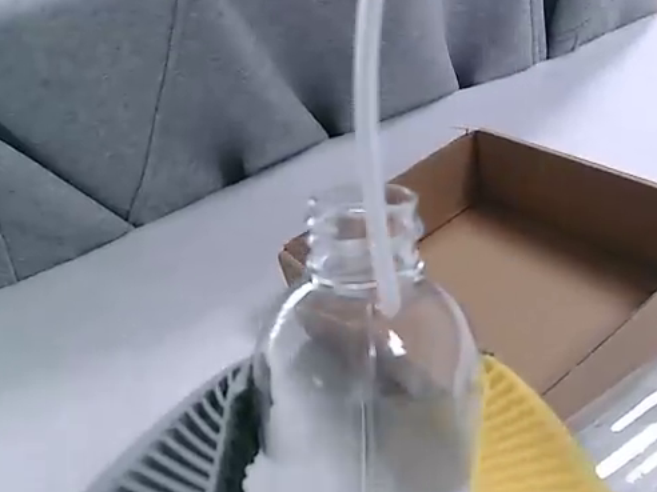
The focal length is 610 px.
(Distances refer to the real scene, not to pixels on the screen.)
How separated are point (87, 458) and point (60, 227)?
20.3 centimetres

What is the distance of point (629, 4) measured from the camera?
0.581 meters

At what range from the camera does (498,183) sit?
1.277 ft

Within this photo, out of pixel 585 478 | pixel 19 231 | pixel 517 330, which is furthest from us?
pixel 19 231

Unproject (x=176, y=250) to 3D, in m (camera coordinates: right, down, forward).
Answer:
(-0.113, 0.003, 0.447)

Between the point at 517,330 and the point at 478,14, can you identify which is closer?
the point at 517,330

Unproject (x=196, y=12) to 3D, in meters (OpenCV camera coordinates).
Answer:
(-0.089, -0.158, 0.410)

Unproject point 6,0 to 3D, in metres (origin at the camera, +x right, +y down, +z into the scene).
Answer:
(-0.192, -0.147, 0.359)

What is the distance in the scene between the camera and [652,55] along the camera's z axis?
0.526 meters

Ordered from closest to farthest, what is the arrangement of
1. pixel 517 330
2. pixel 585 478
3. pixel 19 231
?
pixel 585 478 < pixel 517 330 < pixel 19 231

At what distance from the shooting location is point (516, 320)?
1.059ft

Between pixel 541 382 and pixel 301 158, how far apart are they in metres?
0.289

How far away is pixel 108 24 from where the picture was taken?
1.280 ft

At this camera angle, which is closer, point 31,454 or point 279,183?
point 31,454

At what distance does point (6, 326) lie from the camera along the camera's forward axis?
414mm

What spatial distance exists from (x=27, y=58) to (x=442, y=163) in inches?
10.62

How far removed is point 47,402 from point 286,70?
0.292 metres

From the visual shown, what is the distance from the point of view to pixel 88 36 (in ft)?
1.278

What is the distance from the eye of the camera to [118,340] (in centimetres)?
38.7

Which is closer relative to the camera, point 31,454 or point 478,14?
point 31,454

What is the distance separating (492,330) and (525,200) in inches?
3.89

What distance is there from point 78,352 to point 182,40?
0.725 feet

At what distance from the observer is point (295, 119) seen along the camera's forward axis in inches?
20.02
